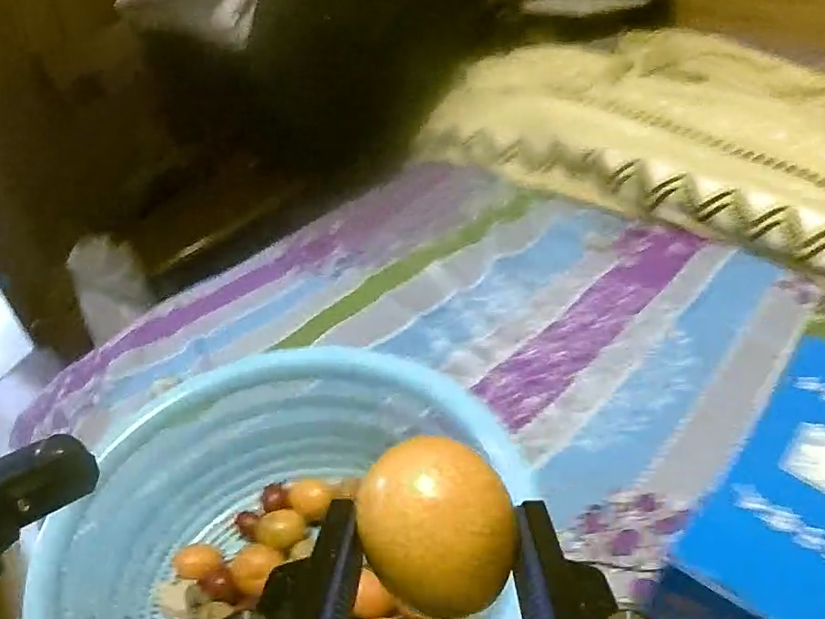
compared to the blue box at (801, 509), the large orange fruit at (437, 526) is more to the left in this shot.
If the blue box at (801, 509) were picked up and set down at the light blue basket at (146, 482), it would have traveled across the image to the left.
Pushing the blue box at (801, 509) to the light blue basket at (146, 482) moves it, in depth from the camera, farther
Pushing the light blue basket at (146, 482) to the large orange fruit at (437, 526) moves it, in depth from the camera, closer
